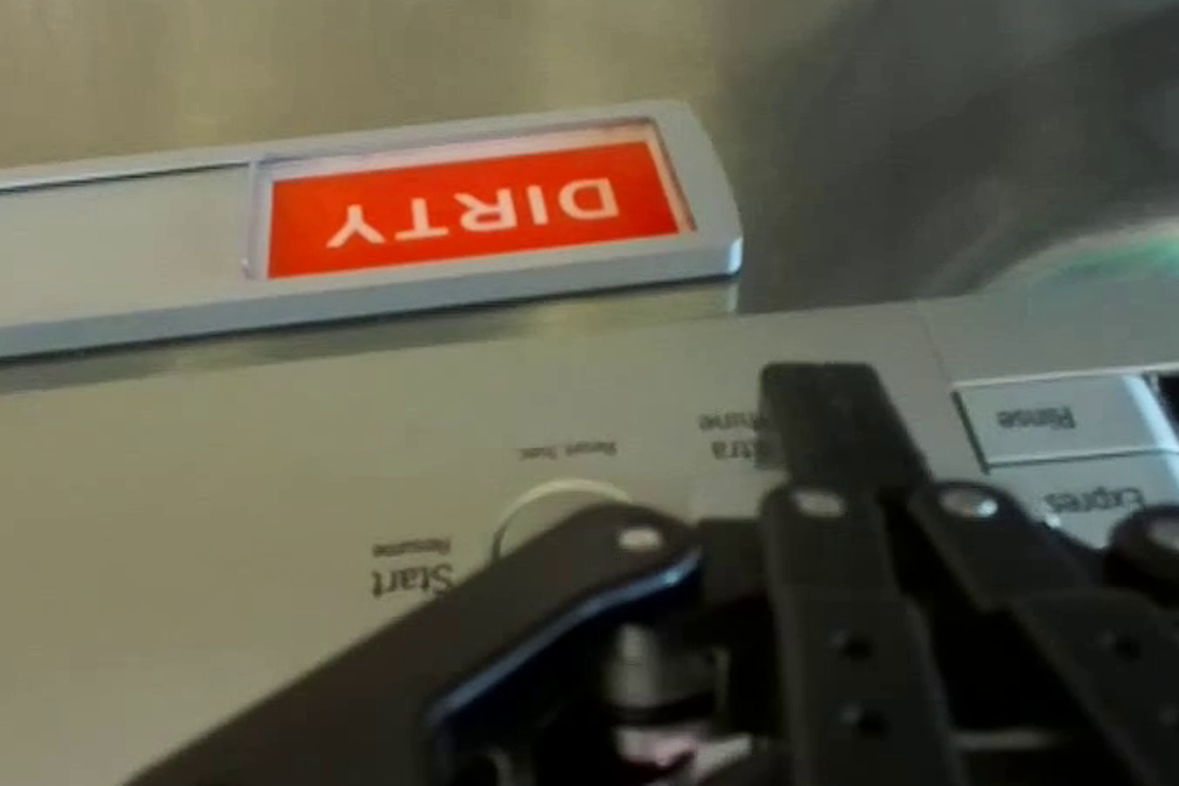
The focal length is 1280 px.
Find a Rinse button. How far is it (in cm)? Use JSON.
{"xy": [1052, 420], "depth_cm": 18.5}
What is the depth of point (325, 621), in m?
0.165
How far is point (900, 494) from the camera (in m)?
0.134
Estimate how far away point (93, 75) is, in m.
0.298
